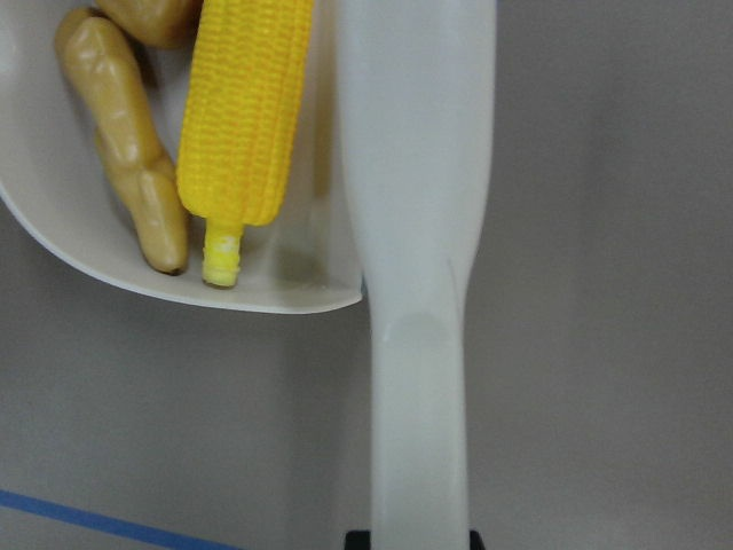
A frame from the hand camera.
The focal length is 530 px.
depth to the spot at (510, 374) = 260 millimetres.
camera-to-spot at (549, 292) distance = 253 millimetres.
the spot at (619, 156) camera distance = 243 millimetres.
viewer distance to the spot at (651, 245) = 245 millimetres.
nearer of the spot at (212, 266) and the spot at (364, 49) = The spot at (364, 49).
the spot at (97, 240) range from camera = 249 millimetres.
